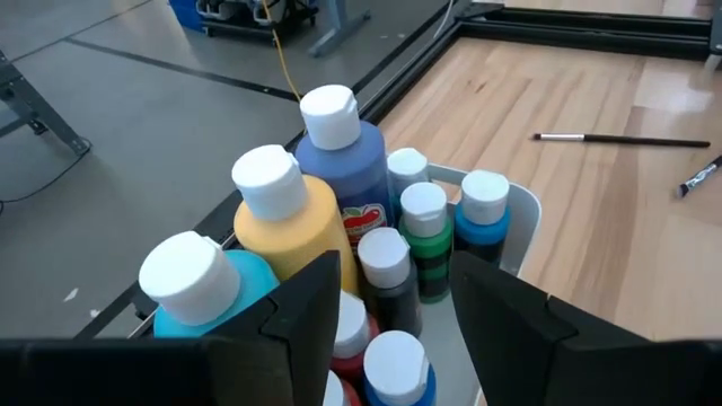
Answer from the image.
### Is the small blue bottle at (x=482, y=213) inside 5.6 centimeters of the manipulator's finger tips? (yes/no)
No

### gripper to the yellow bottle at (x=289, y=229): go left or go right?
Left

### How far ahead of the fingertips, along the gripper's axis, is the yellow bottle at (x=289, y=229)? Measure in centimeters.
4.9 centimeters

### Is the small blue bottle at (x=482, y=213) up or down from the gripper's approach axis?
Down

